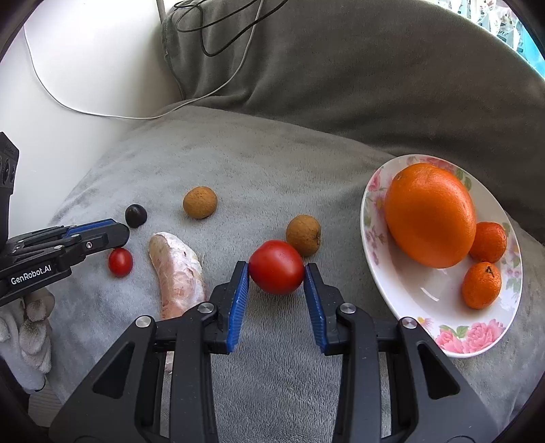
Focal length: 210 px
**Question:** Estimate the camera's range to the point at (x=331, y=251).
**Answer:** 14.6 centimetres.

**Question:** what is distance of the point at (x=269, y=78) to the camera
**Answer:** 24.4 centimetres.

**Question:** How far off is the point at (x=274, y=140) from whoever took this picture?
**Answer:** 22.6 centimetres.

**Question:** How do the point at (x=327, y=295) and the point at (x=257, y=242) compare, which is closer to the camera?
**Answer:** The point at (x=327, y=295).

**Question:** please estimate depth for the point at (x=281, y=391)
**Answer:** 9.2 centimetres.

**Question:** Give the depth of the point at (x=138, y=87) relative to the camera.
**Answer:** 26.9 centimetres.

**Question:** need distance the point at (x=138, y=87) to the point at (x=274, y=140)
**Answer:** 29.3 centimetres.

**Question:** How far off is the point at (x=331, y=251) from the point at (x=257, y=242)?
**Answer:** 5.5 centimetres.

